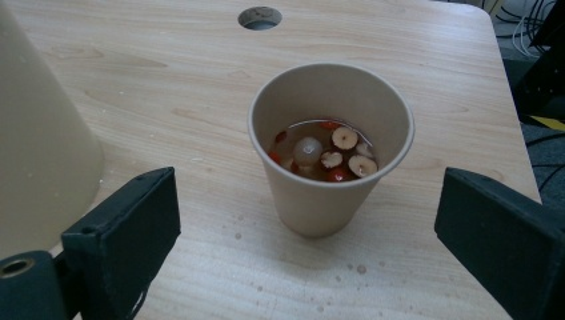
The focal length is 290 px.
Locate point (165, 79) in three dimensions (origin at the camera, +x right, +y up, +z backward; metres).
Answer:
(-0.107, 0.075, -0.267)

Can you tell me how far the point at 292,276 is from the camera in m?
0.17

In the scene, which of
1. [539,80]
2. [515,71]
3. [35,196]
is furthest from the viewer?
[515,71]

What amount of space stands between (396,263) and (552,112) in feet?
4.31

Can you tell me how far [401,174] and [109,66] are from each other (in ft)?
0.93

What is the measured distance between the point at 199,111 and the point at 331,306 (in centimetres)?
17.6

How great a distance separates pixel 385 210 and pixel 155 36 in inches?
11.29

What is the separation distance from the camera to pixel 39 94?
152 millimetres

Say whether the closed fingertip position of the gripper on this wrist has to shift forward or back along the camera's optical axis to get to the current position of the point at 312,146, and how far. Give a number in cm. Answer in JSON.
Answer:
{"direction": "forward", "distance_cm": 5.2}

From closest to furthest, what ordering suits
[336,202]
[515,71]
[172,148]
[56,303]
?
[56,303], [336,202], [172,148], [515,71]

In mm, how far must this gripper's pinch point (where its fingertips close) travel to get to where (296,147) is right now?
55

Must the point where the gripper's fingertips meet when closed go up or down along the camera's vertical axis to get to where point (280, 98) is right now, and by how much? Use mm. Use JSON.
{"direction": "up", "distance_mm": 39}

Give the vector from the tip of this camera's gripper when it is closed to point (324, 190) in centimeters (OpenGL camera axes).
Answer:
(0.7, -0.5, 0.3)

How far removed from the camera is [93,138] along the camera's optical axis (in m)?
0.21

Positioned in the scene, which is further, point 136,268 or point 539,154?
point 539,154

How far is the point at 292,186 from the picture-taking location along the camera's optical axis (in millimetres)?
117

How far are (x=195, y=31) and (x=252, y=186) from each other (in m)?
0.20

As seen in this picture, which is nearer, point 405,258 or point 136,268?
point 136,268

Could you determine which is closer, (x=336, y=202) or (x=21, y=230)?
(x=336, y=202)

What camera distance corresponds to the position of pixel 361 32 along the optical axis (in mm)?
305

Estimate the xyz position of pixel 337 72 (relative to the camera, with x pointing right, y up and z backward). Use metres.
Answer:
(0.029, 0.045, -0.150)

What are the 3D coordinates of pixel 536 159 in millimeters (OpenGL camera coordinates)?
(841, 2, -948)

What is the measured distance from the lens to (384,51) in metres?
0.29

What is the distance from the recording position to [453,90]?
254 mm

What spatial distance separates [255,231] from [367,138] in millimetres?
89

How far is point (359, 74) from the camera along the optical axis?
0.15m

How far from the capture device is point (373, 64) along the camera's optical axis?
275 mm
